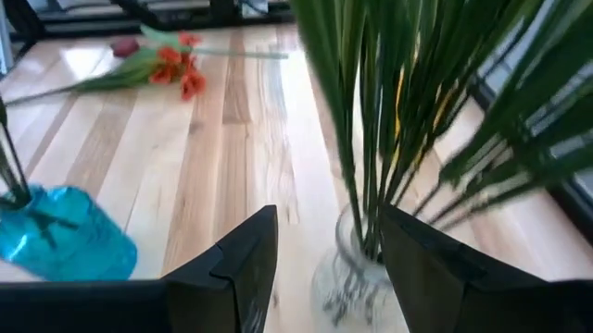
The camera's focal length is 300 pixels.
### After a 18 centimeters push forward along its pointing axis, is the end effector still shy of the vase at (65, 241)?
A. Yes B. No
B

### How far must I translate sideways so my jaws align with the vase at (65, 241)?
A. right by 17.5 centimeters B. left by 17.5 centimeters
B

